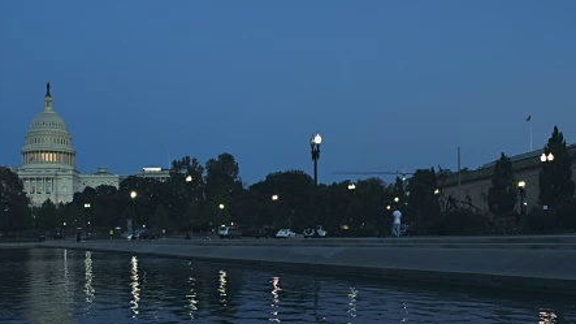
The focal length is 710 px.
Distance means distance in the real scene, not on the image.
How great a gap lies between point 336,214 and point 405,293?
200ft

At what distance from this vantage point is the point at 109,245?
63.0 meters

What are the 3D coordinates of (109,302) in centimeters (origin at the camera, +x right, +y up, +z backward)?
(-457, -360, -1800)

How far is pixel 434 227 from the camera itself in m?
46.4

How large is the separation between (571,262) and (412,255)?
22.7ft

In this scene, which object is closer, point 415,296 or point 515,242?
point 415,296

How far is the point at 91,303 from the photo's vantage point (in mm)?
17738

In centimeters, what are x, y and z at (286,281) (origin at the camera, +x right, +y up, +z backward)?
(-5, -408, -2406)

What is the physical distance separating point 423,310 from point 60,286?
12.8m

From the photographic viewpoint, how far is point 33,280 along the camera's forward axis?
2607cm

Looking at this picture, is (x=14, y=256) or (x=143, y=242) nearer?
(x=14, y=256)

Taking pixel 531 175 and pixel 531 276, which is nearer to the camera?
pixel 531 276

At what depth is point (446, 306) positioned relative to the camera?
1605cm

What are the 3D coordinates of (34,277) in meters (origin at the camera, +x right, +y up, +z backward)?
(-9.95, -4.54, -27.48)

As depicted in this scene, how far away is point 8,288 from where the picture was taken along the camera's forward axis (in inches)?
893

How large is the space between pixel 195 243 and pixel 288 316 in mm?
33167

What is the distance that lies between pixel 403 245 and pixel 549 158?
2768 centimetres

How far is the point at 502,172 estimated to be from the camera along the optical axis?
6587cm

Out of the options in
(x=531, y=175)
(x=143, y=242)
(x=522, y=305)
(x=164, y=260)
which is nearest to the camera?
(x=522, y=305)

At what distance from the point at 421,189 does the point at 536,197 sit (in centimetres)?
1259

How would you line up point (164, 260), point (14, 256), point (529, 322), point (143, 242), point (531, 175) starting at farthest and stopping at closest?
point (531, 175) → point (143, 242) → point (14, 256) → point (164, 260) → point (529, 322)

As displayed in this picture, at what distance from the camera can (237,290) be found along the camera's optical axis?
2098cm

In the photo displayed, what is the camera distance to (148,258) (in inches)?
1749
